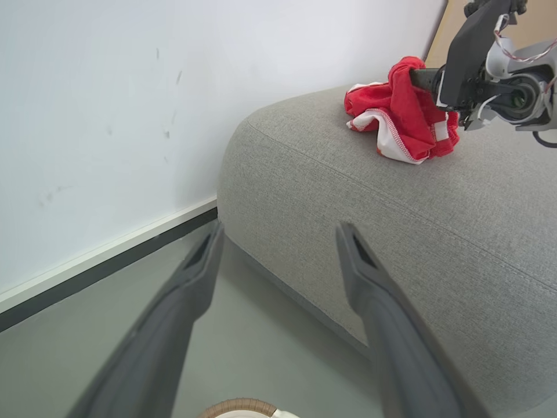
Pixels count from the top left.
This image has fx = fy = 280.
Along the viewing direction, how far away is the point at (354, 284) in cm? Answer in JSON.
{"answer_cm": 9.4}
The point at (61, 200) closer than 30 cm to the lens? Answer in JSON.
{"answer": false}
I'd like to know which is nearer the camera: the point at (133, 190) or the point at (201, 224). Answer in JSON.
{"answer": "point at (133, 190)"}
For my depth test, please say which of the point at (31, 337) and the point at (244, 268) is the farther object. Answer in JSON.
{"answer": "point at (244, 268)"}
what is distance of the point at (396, 357) to the camera
In cm, please. Answer in JSON.
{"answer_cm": 6.8}
If you stretched a string from the point at (396, 357) straight to the point at (354, 284), how long would it be in cm? Answer in JSON.
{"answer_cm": 2.9}
